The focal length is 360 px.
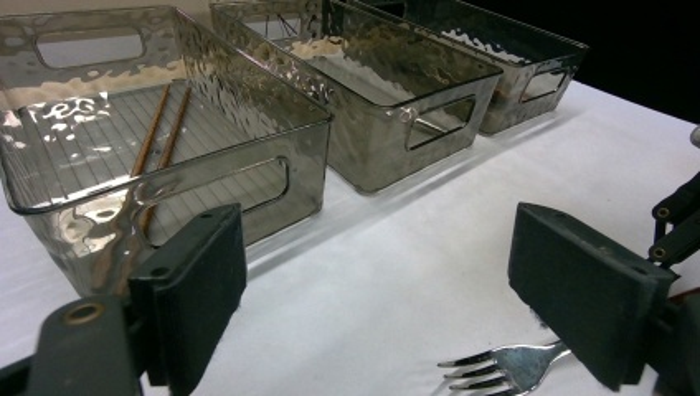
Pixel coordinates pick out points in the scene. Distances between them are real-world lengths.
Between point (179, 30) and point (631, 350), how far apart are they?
0.414 meters

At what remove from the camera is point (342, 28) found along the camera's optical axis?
466mm

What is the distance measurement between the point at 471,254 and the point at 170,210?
0.679 ft

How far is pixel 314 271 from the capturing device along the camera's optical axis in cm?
22.0

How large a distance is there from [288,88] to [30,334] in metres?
0.192

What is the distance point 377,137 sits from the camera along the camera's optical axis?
0.245 metres

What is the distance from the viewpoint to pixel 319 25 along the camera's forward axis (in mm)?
471

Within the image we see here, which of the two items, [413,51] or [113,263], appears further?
[413,51]

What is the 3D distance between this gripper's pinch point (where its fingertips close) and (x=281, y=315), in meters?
0.110

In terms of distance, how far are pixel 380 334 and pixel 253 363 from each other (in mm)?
67

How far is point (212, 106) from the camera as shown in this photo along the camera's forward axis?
35.0cm

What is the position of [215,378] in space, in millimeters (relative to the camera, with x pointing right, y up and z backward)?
(-63, -84, -166)

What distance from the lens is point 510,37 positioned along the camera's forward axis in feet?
1.506

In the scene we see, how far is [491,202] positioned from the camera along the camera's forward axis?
0.292m

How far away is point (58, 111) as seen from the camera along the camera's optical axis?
32.0cm

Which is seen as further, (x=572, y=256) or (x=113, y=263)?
(x=113, y=263)

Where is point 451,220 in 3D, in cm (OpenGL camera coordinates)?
(7.6, -1.6, -27.0)

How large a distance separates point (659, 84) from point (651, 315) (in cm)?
70.5

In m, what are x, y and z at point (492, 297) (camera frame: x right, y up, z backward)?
(0.088, -0.061, -0.219)

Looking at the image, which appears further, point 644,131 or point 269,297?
point 644,131

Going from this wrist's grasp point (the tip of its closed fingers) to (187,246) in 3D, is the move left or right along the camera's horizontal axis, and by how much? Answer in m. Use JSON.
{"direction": "left", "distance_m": 0.042}

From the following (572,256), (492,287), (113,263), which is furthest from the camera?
(492,287)

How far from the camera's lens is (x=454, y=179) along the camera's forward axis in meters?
0.311

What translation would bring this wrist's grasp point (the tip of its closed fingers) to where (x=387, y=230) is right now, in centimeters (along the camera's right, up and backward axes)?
(1.7, -1.5, -14.1)

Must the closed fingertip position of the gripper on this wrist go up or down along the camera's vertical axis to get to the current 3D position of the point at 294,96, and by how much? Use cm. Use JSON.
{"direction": "up", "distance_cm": 7.5}

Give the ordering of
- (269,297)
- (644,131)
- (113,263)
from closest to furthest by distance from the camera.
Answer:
(113,263)
(269,297)
(644,131)

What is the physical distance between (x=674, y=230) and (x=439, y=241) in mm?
128
